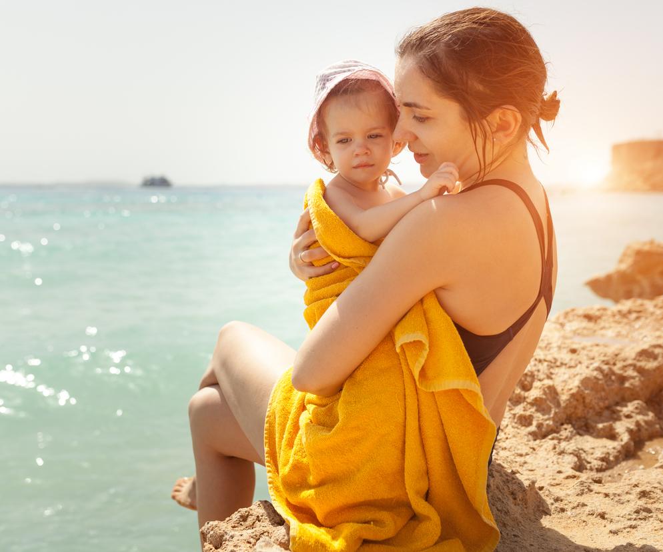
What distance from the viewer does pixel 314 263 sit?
1948 millimetres

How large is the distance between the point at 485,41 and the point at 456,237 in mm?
526

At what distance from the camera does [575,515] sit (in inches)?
81.7

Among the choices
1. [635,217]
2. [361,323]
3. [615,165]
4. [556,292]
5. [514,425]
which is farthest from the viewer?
[615,165]

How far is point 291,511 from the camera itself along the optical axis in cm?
174

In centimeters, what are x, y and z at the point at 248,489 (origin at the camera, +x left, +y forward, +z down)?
(31, 242, 79)

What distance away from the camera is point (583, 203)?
99.1 ft

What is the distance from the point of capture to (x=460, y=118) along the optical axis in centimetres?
171

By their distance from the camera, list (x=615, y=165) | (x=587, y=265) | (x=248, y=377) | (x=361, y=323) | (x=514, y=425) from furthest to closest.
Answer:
(x=615, y=165) → (x=587, y=265) → (x=514, y=425) → (x=248, y=377) → (x=361, y=323)

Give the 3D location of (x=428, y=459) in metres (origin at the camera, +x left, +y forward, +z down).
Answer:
(-0.25, 1.66, 0.47)

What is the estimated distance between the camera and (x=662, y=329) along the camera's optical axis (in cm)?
379

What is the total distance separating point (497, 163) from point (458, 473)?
2.74 ft

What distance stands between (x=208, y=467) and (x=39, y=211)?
24.6 meters

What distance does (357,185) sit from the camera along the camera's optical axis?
2270 millimetres

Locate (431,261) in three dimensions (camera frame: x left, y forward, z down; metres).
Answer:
(-0.24, 1.56, -0.03)

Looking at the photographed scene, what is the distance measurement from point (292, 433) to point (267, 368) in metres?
0.32

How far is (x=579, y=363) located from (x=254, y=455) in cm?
169

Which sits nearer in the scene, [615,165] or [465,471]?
[465,471]

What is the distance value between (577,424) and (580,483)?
1.73ft

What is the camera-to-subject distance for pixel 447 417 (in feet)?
5.41

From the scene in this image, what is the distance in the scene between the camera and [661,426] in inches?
110

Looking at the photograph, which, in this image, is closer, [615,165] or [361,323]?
[361,323]

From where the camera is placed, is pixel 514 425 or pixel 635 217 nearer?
pixel 514 425
